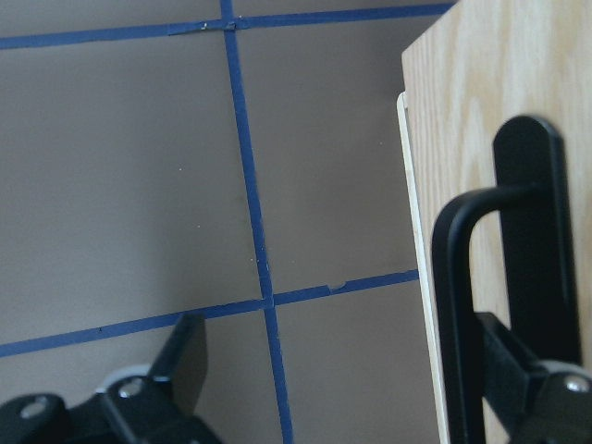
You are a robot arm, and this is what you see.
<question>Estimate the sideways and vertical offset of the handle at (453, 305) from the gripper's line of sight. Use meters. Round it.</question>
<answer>The offset is 0.04 m to the right and 0.02 m up.</answer>
